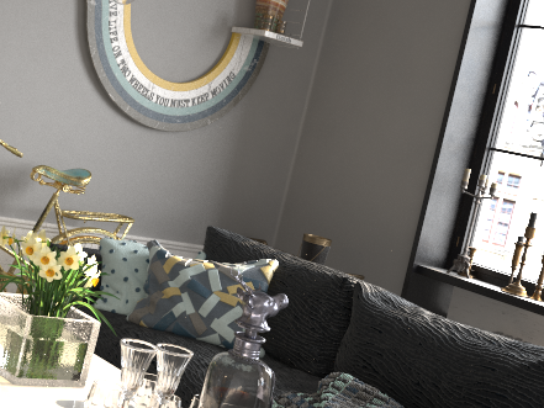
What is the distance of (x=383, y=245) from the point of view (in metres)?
5.37

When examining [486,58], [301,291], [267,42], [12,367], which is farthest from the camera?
[267,42]

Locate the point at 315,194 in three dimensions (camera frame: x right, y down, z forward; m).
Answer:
(0.22, -0.05, 5.75)

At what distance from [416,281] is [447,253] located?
227 millimetres

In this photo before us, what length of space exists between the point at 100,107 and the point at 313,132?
1.28 meters

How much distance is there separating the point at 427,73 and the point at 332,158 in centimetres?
70

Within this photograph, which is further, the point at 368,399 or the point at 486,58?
the point at 486,58

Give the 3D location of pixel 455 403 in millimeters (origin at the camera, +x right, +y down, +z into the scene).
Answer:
(560, 614, 3530)

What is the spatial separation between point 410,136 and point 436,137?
0.51ft

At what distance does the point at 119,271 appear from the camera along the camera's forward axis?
4336 mm

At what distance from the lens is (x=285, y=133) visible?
5832mm

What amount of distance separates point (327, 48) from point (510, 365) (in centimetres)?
271

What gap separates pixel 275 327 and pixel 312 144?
182 cm

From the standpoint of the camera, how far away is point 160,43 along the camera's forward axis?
5.19 meters

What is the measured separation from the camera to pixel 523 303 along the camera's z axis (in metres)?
4.77

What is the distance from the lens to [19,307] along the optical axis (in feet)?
9.14

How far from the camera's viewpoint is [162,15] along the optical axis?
203 inches

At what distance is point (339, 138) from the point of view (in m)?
5.67

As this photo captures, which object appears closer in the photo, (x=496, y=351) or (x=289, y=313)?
(x=496, y=351)

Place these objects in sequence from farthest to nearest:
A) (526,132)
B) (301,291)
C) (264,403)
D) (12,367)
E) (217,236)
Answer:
(526,132), (217,236), (301,291), (12,367), (264,403)

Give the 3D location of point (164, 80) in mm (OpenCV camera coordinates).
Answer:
(-514, -593, 5207)

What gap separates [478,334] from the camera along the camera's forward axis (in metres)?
3.68

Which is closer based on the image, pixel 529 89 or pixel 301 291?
pixel 301 291
